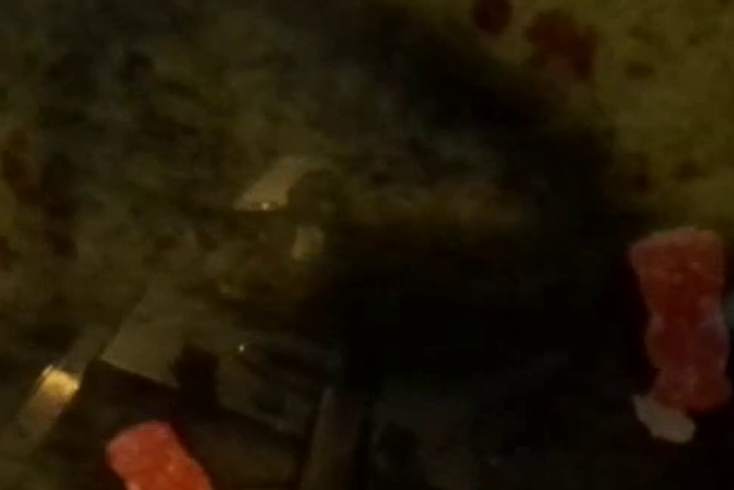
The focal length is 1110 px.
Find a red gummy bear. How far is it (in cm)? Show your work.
Position in the image: (671, 255)
Opposite edges: (673, 231), (700, 410)
Apparent span = √((700 − 673)² + (410 − 231)²) = 181 px
True span ≈ 2.8 cm
Distance from the camera = focal length × true span / apparent span = 1110 × 2.8 / 181 = 17.2 cm
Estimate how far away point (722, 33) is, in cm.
15.8
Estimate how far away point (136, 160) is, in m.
0.162
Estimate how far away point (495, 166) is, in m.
0.164
